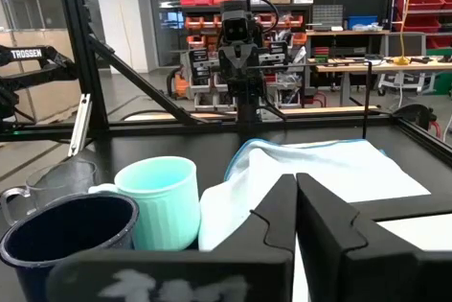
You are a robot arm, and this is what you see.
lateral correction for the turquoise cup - Left
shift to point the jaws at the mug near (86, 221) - Left by 19.0 centimeters, then down by 13.6 centimeters
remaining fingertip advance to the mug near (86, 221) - 15.9 centimeters
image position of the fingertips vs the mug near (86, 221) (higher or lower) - Higher
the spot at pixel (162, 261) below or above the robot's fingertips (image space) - Below
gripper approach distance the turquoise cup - 23.6 centimeters
